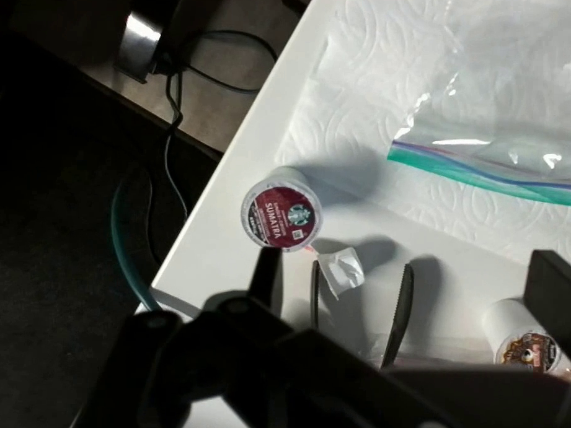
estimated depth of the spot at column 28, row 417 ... 1.58 meters
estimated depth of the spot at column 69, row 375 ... 1.51 meters
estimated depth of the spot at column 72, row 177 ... 1.25 meters
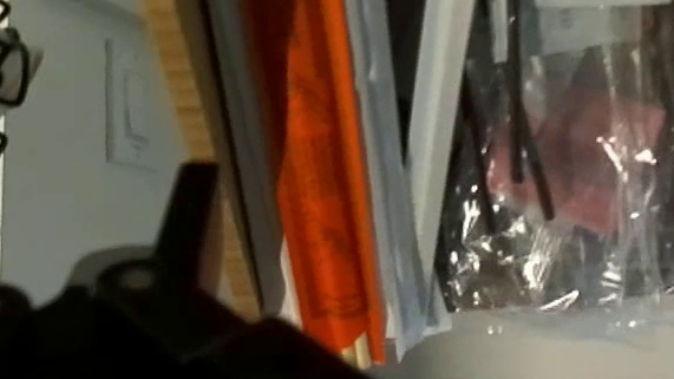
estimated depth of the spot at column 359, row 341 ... 0.33 meters
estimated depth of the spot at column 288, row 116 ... 0.25 meters
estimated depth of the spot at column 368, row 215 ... 0.28 meters
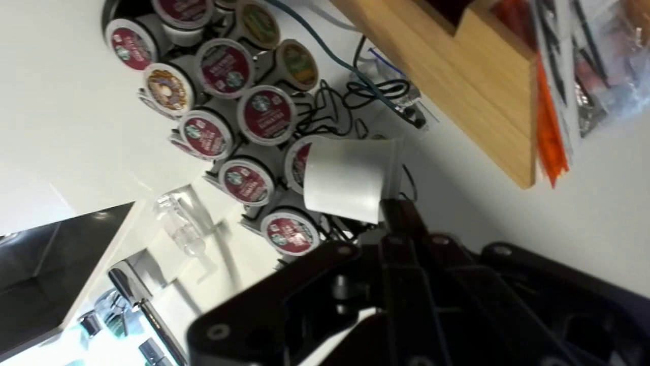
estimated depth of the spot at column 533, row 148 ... 0.32 meters
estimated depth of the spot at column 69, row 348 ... 1.06 meters
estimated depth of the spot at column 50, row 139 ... 0.43 meters
